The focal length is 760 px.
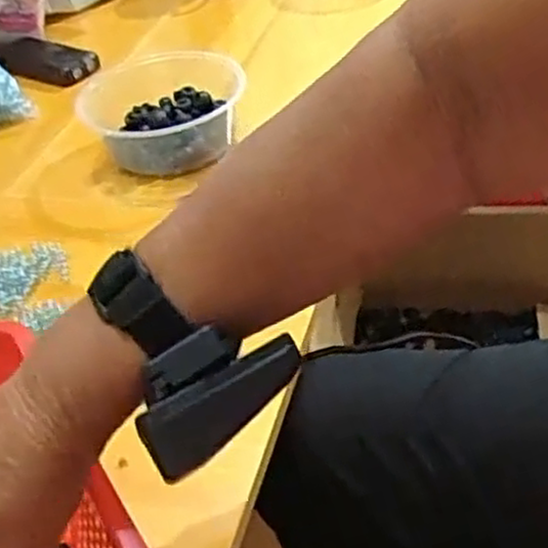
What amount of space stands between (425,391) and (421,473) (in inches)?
1.93

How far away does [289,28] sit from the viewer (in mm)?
861

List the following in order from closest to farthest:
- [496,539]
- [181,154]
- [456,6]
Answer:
[456,6]
[496,539]
[181,154]

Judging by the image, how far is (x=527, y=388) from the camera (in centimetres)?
45.3

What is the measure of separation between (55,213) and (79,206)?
20 millimetres

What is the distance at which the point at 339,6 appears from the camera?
883 millimetres

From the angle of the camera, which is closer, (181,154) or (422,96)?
(422,96)

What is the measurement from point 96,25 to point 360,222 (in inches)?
27.32

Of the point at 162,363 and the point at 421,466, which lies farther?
the point at 421,466

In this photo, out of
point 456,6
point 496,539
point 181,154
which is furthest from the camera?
point 181,154

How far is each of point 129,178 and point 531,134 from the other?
40.6 cm

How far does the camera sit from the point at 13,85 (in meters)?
0.75

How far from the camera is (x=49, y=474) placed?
0.993ft

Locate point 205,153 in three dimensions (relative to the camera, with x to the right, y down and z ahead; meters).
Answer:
(-0.057, -0.102, 0.641)

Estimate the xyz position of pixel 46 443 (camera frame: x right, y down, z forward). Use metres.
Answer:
(-0.089, 0.066, 0.299)

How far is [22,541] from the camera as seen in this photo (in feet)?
1.01

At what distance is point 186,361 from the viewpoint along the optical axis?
0.29 meters

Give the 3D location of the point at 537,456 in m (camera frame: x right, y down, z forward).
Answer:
(0.157, 0.108, 0.443)

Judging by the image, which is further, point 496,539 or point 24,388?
point 496,539

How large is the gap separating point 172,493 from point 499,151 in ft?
0.91

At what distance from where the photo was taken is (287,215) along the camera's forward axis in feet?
1.01

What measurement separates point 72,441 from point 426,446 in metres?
0.23

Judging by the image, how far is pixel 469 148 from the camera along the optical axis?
31.2 centimetres
